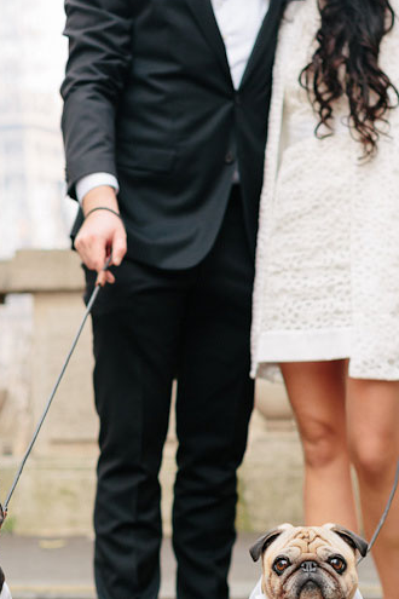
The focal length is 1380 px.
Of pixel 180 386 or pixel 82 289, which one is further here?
pixel 82 289

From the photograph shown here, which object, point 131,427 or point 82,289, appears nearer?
point 131,427

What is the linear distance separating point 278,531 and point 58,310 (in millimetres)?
3792

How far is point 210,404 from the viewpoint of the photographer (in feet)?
13.6

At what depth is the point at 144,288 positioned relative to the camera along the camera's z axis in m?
3.99

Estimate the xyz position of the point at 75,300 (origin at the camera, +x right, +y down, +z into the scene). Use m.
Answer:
(-0.60, 0.01, 6.65)

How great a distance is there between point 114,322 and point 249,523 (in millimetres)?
2743

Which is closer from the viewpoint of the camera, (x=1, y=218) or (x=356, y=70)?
(x=356, y=70)

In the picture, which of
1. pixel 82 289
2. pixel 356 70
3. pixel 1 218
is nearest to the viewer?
pixel 356 70

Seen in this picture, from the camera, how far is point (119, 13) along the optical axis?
13.3 ft

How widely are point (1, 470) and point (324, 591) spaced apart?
155 inches

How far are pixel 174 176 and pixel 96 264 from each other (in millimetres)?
486

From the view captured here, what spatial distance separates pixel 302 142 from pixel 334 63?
251 mm

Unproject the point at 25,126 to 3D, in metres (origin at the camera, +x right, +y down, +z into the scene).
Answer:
(-7.58, -7.55, 60.45)

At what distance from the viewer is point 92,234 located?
144 inches

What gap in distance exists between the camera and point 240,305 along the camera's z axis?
410 cm

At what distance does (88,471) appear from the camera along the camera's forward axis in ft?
21.5

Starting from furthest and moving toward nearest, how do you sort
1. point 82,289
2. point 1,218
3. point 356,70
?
point 1,218 > point 82,289 > point 356,70

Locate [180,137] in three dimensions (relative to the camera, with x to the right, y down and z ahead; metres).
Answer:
(-0.05, -0.47, 4.01)

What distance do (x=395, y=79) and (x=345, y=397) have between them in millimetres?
933

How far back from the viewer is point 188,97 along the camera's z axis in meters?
4.03

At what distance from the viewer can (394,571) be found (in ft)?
13.3

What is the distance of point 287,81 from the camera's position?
157 inches
